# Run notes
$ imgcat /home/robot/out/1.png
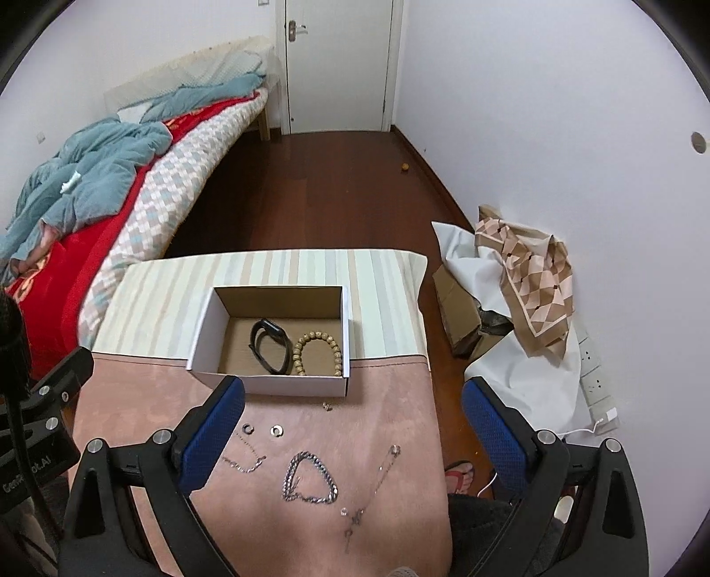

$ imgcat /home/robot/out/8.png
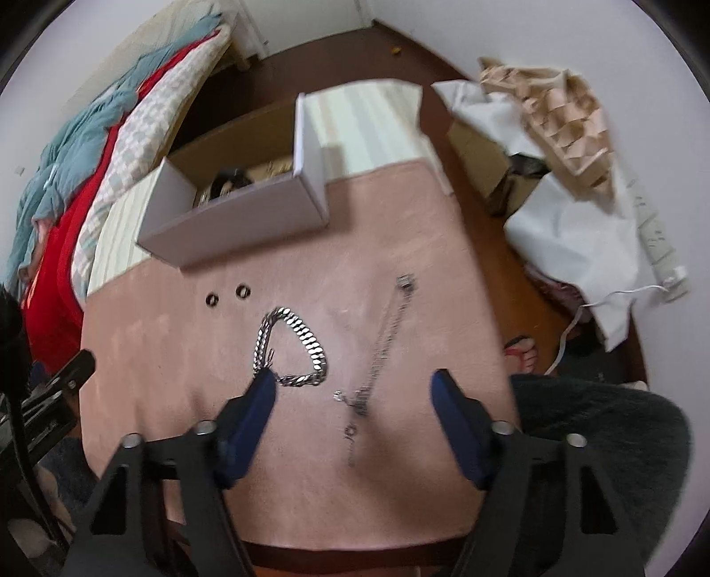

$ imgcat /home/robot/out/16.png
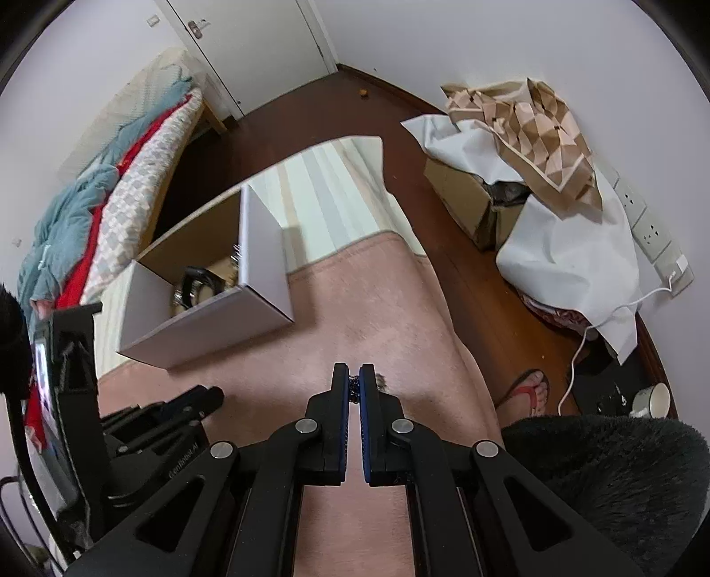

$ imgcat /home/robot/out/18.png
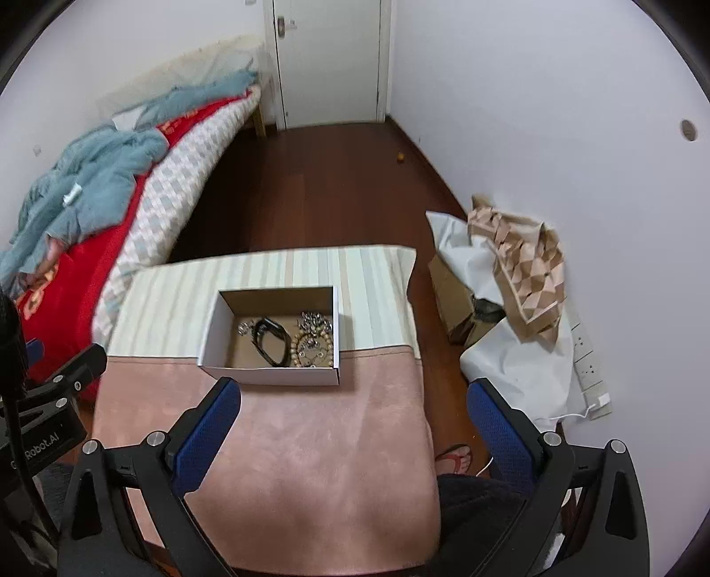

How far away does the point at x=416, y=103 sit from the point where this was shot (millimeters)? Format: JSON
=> {"answer_mm": 1362}
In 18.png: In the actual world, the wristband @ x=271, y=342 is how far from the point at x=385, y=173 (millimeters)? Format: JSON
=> {"answer_mm": 1391}
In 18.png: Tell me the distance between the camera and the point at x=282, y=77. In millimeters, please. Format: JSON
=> {"answer_mm": 1542}
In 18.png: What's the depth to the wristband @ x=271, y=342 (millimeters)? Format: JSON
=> {"answer_mm": 398}
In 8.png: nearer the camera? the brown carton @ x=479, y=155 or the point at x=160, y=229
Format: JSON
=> {"answer": "point at x=160, y=229"}
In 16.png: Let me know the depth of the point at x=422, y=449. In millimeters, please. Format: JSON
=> {"answer_mm": 61}
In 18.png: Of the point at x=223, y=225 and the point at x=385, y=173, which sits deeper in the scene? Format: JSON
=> {"answer": "point at x=385, y=173"}
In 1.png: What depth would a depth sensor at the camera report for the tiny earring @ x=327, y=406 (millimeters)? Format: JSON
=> {"answer_mm": 313}
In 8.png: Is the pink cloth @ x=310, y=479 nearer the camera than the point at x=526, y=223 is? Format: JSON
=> {"answer": true}
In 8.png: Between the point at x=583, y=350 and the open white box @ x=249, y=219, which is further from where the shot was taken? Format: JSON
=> {"answer": "point at x=583, y=350"}
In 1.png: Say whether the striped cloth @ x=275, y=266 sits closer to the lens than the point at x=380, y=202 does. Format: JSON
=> {"answer": true}
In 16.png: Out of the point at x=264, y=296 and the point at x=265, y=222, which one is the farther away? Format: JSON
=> {"answer": "point at x=265, y=222"}
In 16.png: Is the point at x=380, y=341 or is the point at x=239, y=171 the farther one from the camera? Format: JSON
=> {"answer": "point at x=239, y=171"}
